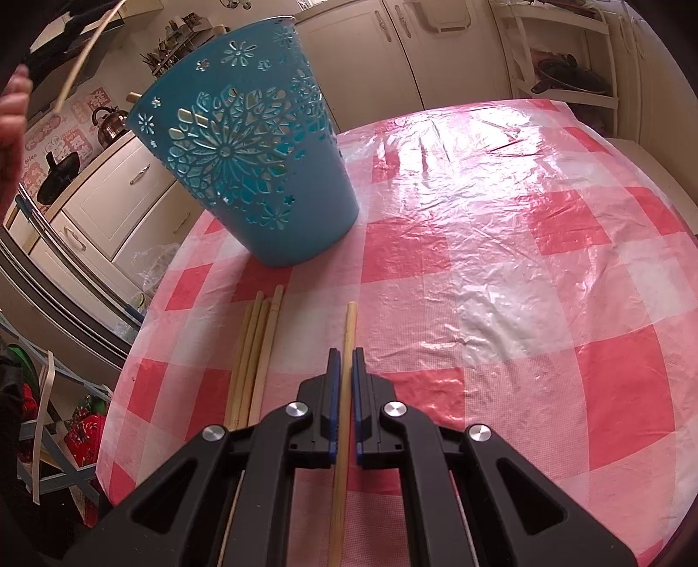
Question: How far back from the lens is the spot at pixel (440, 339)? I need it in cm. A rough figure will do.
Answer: roughly 12 cm

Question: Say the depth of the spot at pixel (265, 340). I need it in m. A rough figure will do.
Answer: roughly 0.16 m

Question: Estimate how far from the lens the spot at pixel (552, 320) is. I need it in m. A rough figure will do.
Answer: roughly 0.10 m

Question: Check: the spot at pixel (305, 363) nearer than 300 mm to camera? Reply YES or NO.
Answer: YES

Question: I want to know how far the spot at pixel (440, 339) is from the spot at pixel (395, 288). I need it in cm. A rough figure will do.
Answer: roughly 4 cm

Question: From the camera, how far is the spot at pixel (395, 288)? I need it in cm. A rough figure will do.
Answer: roughly 15 cm

